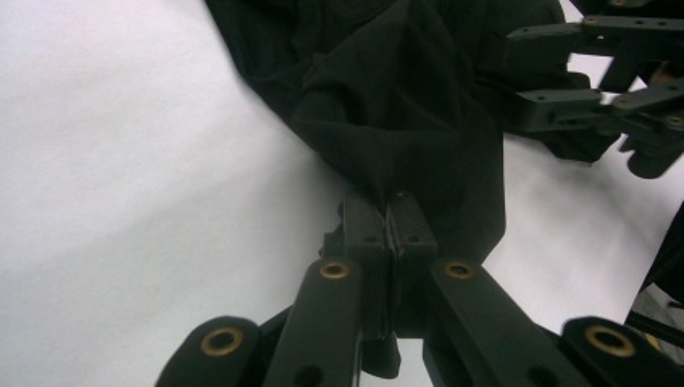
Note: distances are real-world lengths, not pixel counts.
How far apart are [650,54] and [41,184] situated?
30.5 cm

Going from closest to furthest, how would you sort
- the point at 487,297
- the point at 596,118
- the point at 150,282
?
the point at 487,297 → the point at 150,282 → the point at 596,118

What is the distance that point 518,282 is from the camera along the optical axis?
0.202m

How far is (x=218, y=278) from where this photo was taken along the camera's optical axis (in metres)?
0.129

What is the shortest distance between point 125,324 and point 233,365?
8.2 cm

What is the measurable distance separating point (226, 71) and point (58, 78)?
6.6 cm

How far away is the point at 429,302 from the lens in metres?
0.072

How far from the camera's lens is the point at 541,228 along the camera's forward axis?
232 millimetres

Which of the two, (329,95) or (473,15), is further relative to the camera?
(473,15)

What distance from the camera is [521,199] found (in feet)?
0.773

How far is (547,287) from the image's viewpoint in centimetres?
21.1

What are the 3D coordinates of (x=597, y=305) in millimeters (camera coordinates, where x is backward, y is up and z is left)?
(-223, -72, -164)

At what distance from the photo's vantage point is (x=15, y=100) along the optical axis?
0.412 feet

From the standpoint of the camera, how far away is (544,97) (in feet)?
0.662

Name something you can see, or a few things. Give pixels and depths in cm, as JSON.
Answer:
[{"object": "cloth", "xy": [387, 104], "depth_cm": 15.2}]

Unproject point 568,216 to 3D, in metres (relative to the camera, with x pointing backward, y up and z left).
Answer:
(-0.251, -0.017, -0.164)

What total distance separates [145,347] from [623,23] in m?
0.291

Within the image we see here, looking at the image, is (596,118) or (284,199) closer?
(284,199)
